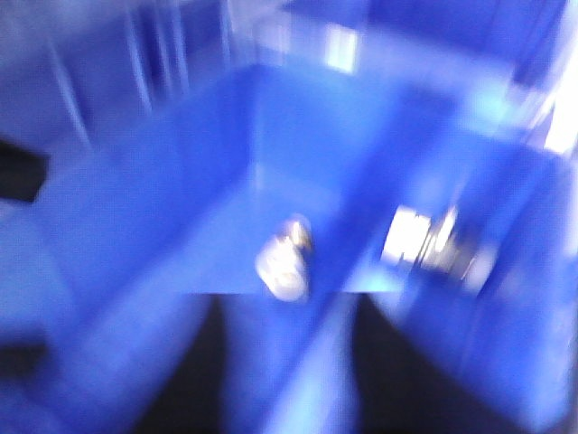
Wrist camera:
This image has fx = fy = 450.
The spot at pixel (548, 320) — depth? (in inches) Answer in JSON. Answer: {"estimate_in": 9.8}
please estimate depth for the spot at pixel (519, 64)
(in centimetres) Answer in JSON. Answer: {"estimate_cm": 72.6}
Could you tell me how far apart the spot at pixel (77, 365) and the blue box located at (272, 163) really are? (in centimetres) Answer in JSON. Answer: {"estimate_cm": 28.5}
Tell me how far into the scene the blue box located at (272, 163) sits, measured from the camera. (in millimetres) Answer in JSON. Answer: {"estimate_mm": 523}
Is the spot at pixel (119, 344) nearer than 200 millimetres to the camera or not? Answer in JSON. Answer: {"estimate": false}
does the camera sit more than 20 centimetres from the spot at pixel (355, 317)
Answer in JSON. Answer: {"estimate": false}
